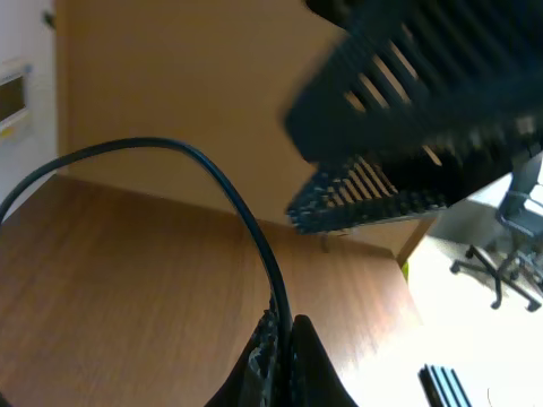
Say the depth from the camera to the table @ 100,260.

63.9 cm.

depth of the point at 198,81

71.5 cm.

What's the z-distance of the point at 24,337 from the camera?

49.4 cm.

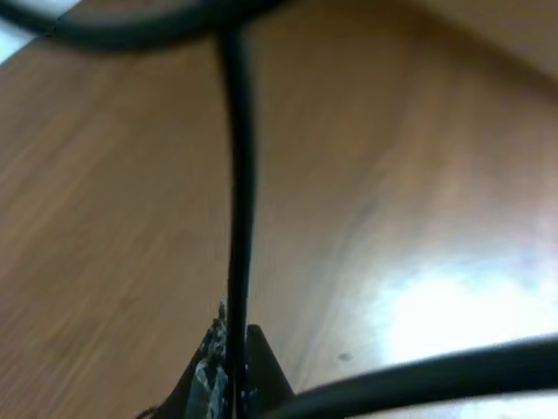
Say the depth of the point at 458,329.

40.3 cm.

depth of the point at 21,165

33.1 cm.

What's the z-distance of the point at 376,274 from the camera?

40.1 cm.

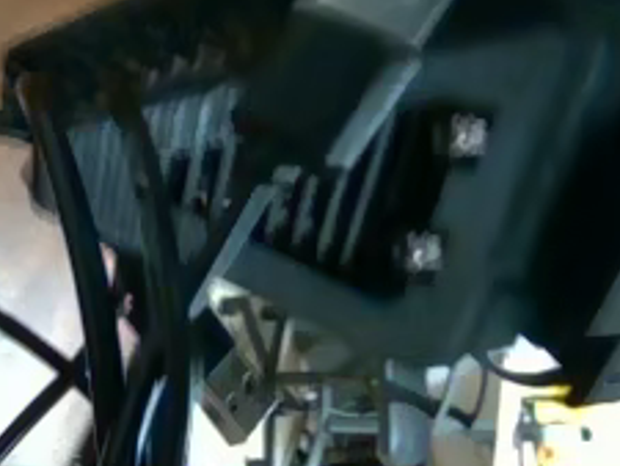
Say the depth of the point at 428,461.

311.8 cm.

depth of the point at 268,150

13.3 cm.

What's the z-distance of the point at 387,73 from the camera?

13.1 cm.

